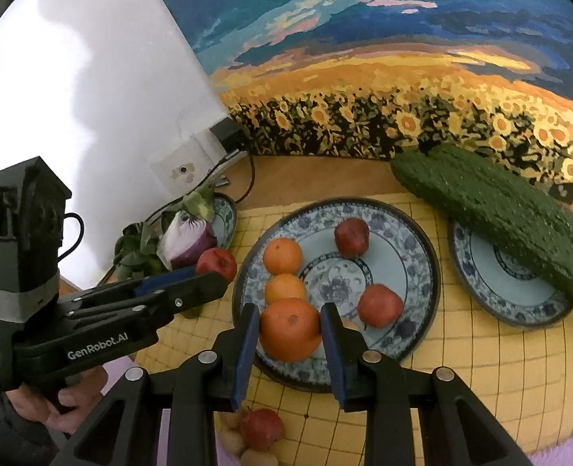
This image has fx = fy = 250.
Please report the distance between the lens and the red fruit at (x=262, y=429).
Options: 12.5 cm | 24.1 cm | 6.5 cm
12.5 cm
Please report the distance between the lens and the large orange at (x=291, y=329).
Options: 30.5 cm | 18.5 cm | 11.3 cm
11.3 cm
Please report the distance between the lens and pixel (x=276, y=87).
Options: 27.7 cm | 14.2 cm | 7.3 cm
27.7 cm
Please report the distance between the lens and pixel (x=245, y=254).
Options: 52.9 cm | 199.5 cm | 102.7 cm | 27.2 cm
27.2 cm
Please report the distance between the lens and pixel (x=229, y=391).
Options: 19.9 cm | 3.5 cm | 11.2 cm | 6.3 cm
6.3 cm
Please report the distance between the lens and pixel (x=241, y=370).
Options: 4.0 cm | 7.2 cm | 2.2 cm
7.2 cm
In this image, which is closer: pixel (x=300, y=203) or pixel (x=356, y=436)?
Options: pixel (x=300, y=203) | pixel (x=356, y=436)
pixel (x=356, y=436)
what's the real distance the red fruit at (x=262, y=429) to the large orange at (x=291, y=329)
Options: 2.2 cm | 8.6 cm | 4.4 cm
8.6 cm
